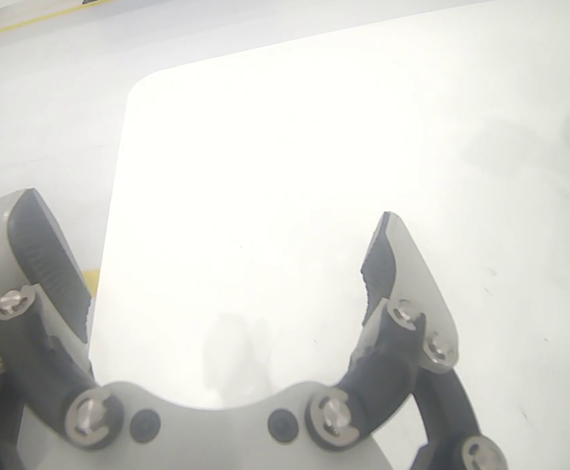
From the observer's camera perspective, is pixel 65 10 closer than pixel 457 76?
No

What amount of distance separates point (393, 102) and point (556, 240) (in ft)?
0.608

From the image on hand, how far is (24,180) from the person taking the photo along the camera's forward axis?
1.288 metres

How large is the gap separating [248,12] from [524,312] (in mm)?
2183

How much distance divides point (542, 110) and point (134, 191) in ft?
1.340

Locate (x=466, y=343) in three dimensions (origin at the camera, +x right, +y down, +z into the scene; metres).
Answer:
(0.115, 0.069, 0.236)

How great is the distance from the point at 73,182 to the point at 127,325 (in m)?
1.332

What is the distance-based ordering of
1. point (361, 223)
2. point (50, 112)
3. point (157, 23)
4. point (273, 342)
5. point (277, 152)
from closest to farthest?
point (273, 342)
point (361, 223)
point (277, 152)
point (50, 112)
point (157, 23)

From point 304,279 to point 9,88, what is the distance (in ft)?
7.975

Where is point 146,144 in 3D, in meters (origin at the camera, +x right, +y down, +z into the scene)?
(-0.155, -0.103, 0.343)

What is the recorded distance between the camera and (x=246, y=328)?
243mm

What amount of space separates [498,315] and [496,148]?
0.157 metres

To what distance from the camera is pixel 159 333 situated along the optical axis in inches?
9.49

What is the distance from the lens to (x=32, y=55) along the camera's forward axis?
5.975 ft

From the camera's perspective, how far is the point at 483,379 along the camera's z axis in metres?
0.226

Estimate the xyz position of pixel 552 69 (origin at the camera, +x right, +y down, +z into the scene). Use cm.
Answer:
(28.7, -17.5, 36.6)

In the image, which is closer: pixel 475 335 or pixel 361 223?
pixel 475 335

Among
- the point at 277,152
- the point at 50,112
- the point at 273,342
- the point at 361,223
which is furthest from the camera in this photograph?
the point at 50,112

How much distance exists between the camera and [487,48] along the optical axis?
0.388m

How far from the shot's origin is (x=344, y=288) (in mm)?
257

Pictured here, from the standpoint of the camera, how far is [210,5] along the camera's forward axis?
194.3 cm

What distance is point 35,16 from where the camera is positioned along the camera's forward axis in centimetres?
213.2

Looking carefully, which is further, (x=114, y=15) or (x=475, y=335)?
(x=114, y=15)
